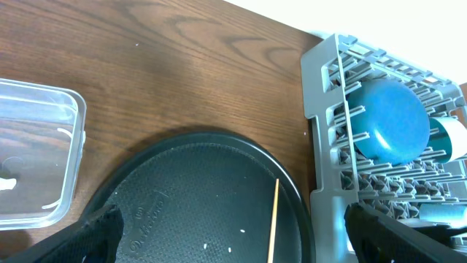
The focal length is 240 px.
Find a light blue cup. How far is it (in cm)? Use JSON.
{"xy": [392, 120], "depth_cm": 46.4}
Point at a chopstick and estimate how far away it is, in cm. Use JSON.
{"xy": [276, 192], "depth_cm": 42.1}
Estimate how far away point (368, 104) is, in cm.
46.5
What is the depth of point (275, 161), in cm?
42.2
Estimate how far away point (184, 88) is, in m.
0.406
